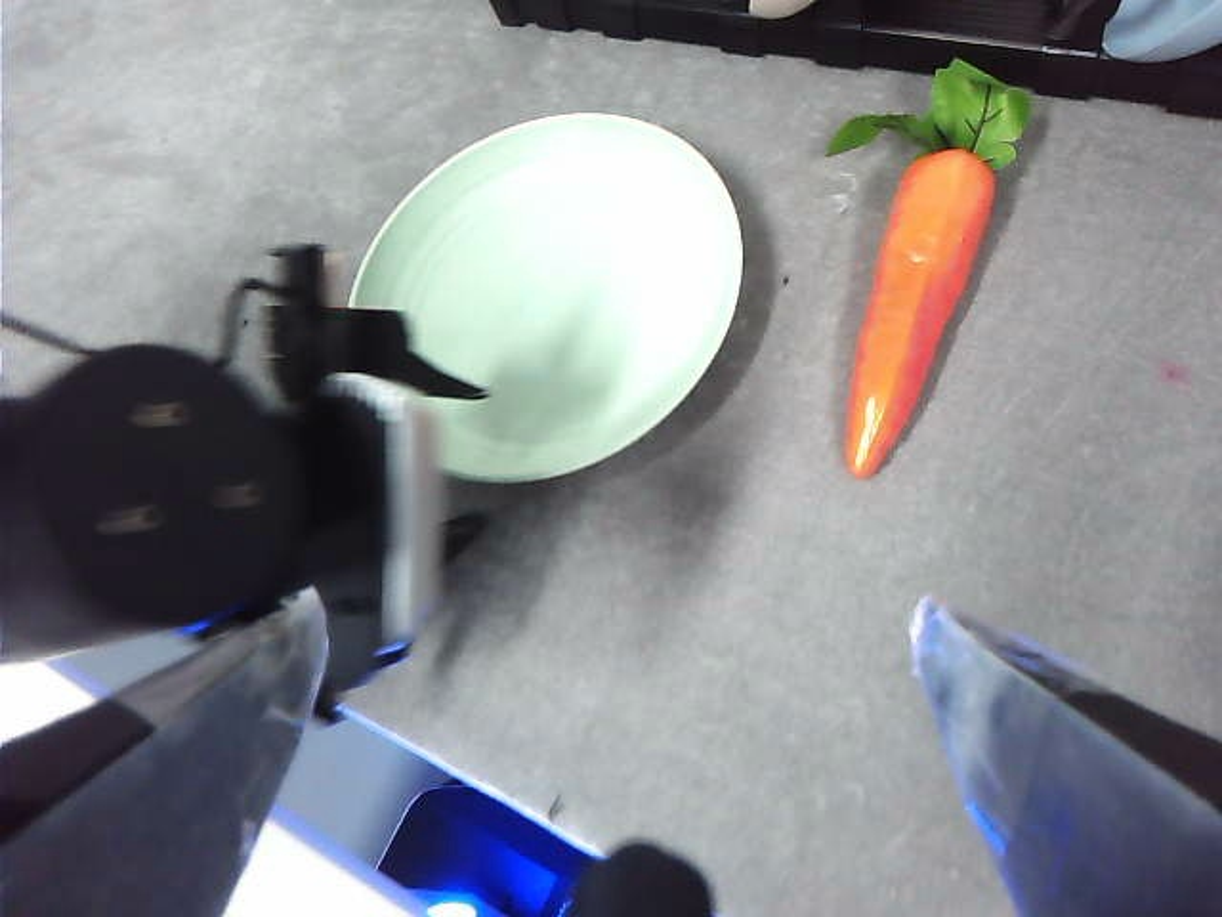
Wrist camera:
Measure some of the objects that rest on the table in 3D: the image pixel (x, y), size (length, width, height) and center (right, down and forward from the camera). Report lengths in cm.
orange carrot: [944, 201], [17.9, 6.6, 3.9], [11.8, -8.2, 36.1] cm

